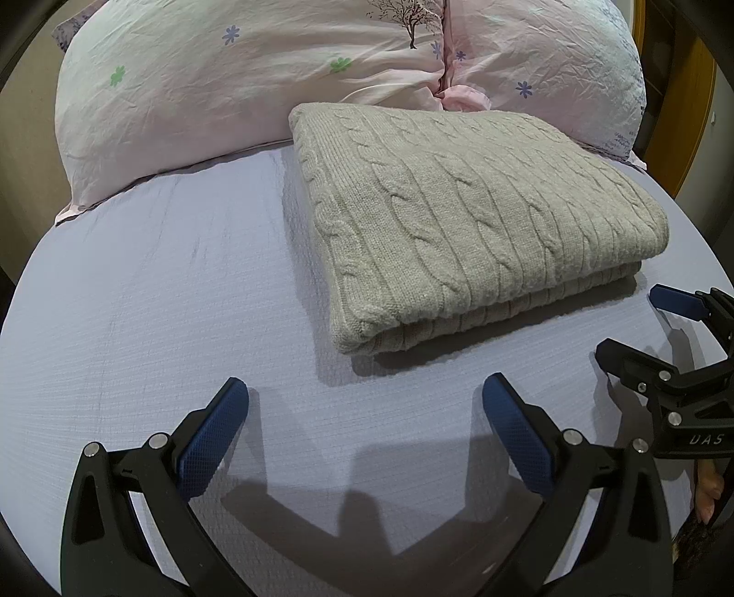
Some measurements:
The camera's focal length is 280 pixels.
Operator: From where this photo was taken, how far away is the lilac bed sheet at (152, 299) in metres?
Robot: ~0.137m.
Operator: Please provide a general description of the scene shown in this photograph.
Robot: The photograph shows a bed covered with a pale lilac sheet, on which a folded beige cable-knit textile has been placed. Pillows in light pink covers with small floral motifs rest at the far side of the bed. Black gripper jaws with blue pads are visible in the foreground, and part of another such gripper appears at the right edge.
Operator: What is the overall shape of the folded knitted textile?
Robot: The folded textile has a roughly rectangular shape with rounded edges.
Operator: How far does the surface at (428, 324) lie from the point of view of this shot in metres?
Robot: ~0.106m.
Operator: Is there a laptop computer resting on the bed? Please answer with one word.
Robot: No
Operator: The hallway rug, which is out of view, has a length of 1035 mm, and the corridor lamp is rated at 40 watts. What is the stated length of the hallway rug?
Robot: The stated length of the hallway rug is 1035 mm.
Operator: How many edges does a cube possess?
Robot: Twelve edges
